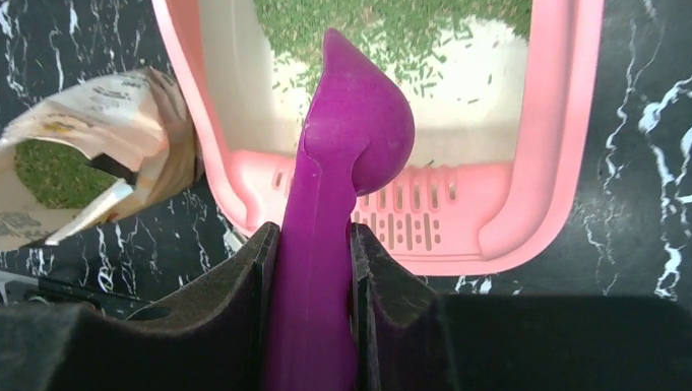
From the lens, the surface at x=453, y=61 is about 350 mm away.
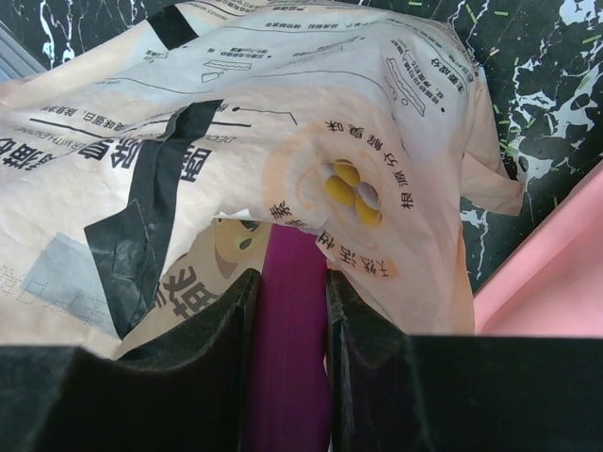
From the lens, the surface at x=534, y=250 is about 175 mm away.
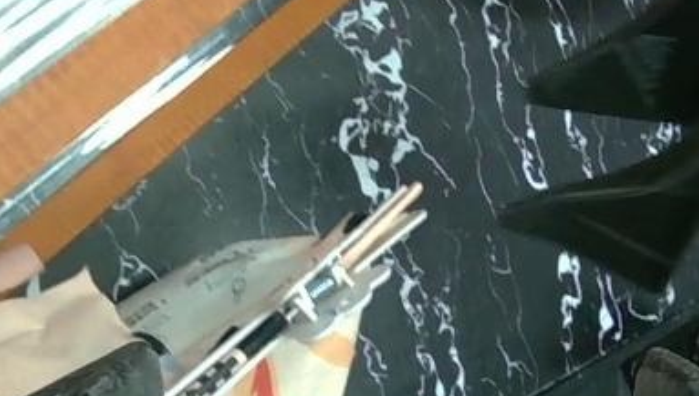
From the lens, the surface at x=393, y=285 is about 483 mm away.
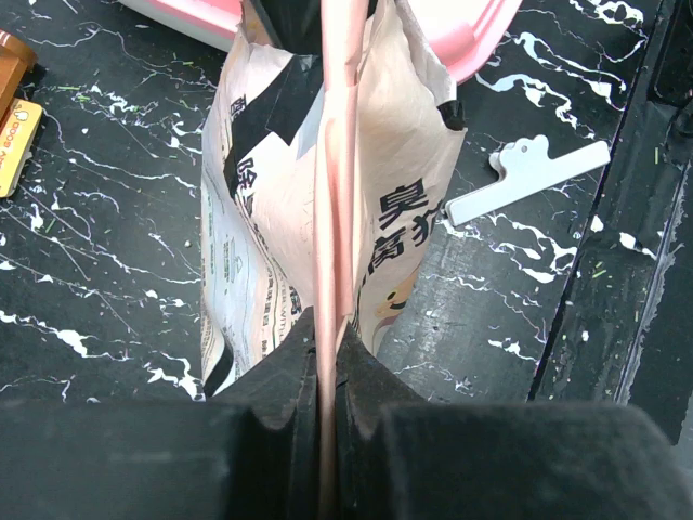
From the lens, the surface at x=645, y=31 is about 428 mm away.
